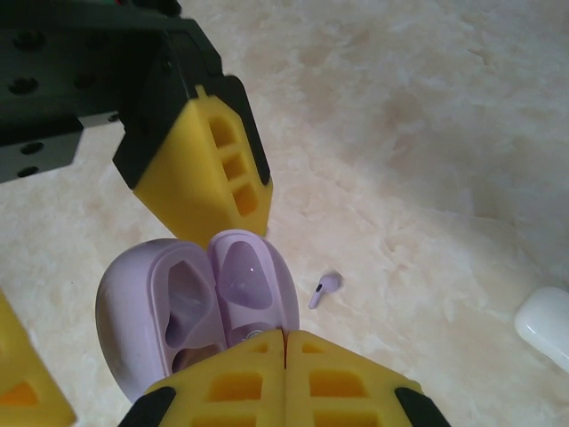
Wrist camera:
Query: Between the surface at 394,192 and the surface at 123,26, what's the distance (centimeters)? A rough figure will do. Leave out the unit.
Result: 27
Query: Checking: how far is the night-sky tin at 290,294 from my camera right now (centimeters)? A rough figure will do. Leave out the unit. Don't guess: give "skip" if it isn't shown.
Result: skip
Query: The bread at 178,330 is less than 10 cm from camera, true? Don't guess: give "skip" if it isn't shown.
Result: skip
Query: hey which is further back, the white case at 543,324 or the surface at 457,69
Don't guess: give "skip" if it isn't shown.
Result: surface at 457,69
